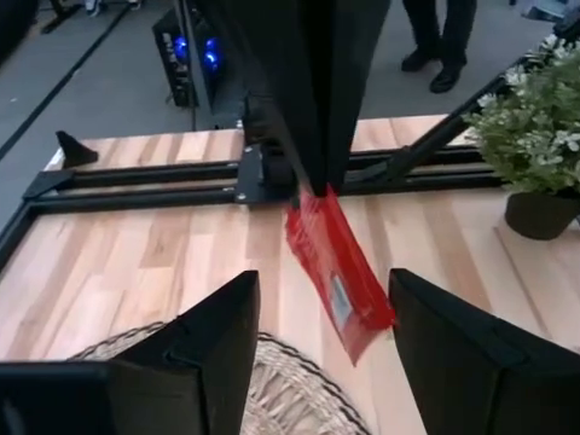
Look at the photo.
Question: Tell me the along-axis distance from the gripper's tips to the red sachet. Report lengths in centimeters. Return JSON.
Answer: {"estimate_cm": 2.9}

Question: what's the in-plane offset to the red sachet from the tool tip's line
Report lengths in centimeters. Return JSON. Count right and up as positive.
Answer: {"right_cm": 0.0, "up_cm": 0.5}

